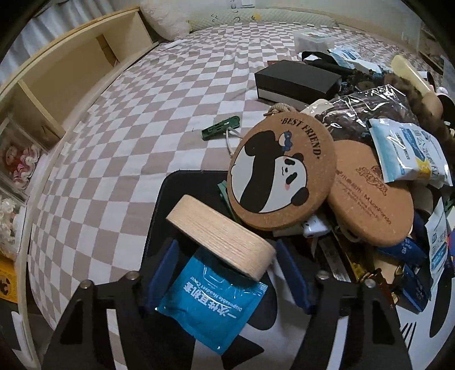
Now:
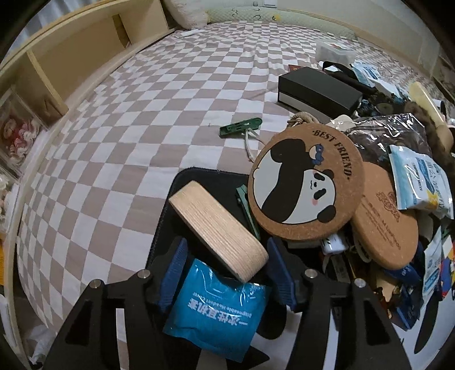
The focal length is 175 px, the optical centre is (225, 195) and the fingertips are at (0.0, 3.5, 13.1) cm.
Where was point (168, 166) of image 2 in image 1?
[157, 172]
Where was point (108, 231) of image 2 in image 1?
[108, 237]
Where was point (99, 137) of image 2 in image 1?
[95, 155]
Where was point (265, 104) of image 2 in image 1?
[246, 102]
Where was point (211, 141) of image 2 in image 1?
[195, 144]
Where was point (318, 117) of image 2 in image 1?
[296, 106]
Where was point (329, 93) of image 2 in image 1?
[306, 81]
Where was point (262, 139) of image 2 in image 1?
[243, 136]
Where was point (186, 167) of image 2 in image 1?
[172, 171]
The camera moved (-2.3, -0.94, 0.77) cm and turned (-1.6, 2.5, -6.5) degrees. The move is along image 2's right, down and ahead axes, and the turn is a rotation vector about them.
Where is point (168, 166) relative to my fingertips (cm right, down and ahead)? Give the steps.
In image 1: (157, 172)
Lens distortion: too large to triangulate
Depth ≈ 18.7 cm
Right of the camera ≈ -6.5 cm
Down from the camera ≈ -3.3 cm
From the fingertips = (right, down, depth) − fingertips = (-6.5, -3.3, 18.7) − (0.0, 3.5, 13.1) = (-6.5, -6.8, 5.6) cm
Would the fingertips close on that exact spot? no
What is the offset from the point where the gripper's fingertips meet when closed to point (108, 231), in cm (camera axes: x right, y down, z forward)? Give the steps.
In image 1: (108, 237)
Lens distortion: too large to triangulate
Depth ≈ 15.1 cm
Right of the camera ≈ -12.3 cm
Down from the camera ≈ 3.8 cm
From the fingertips = (right, down, depth) − fingertips = (-12.3, 3.8, 15.1) − (0.0, 3.5, 13.1) = (-12.3, 0.3, 2.0) cm
Would the fingertips close on that exact spot? no
